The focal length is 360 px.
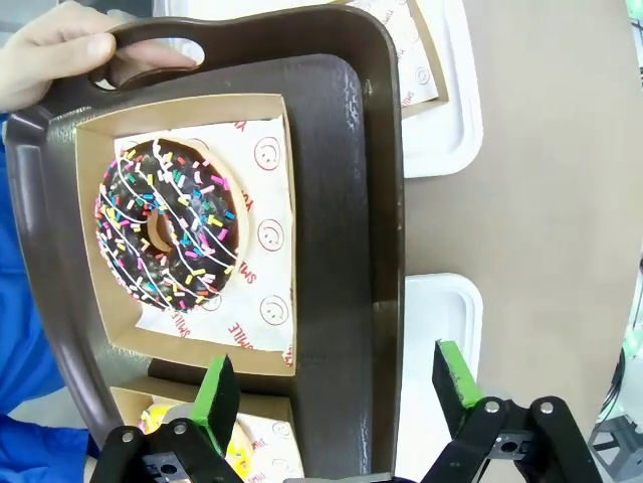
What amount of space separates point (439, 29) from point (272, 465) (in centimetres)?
41.4

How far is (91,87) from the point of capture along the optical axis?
0.588ft

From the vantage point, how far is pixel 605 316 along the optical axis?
0.380m

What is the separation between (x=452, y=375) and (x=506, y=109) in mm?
330

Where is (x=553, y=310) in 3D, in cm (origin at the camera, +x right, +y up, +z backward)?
(29.4, -8.1, -38.9)

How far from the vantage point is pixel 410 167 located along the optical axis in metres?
0.343

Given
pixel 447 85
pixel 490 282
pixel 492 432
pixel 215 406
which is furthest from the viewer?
pixel 490 282

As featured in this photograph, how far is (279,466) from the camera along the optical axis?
22.5 centimetres

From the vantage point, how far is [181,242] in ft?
0.540

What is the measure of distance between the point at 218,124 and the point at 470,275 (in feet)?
1.098

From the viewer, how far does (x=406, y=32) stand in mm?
317

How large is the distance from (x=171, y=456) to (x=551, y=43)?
0.465 m

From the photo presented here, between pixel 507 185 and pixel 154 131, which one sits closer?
pixel 154 131

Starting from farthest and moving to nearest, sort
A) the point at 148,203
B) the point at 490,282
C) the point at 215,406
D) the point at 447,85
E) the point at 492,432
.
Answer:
1. the point at 490,282
2. the point at 447,85
3. the point at 148,203
4. the point at 215,406
5. the point at 492,432

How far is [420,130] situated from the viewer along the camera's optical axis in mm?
341

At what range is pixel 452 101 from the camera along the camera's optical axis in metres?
0.327

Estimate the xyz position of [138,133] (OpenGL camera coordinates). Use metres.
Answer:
(-0.092, 0.057, -0.162)

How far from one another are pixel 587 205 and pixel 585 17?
23.0 cm

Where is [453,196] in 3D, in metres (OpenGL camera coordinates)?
(0.143, 0.053, -0.371)

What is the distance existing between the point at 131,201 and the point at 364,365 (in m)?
0.163

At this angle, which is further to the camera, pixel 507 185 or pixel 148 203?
pixel 507 185

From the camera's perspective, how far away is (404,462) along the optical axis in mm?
483
